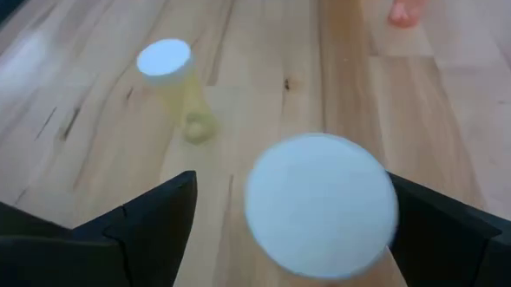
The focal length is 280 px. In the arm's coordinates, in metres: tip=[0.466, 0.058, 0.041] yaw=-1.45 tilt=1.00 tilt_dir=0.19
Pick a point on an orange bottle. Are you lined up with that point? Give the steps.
Orange bottle: pixel (320, 205)
Spot straight below the gripper: (282, 182)
Error right in the picture: about 0.011 m
Error up in the picture: about -0.018 m
Picture right, in the arm's axes = (cos(yaw), sin(yaw)) = (cos(-1.45), sin(-1.45)) = (0.121, -0.993)
Picture up, in the arm's axes = (-sin(yaw), cos(yaw)) = (0.993, 0.121)
Move = error right * picture right + error up * picture up = 0.011 * (0.121, -0.993) + (-0.018) * (0.993, 0.121) = (-0.017, -0.013) m
Goal = tip + move = (0.466, 0.058) + (-0.017, -0.013) = (0.449, 0.045) m
Distance to move = sqrt((-0.017)^2 + (-0.013)^2) = 0.021 m
Lined up (within 0.02 m)? 0.021 >= 0.02, so no
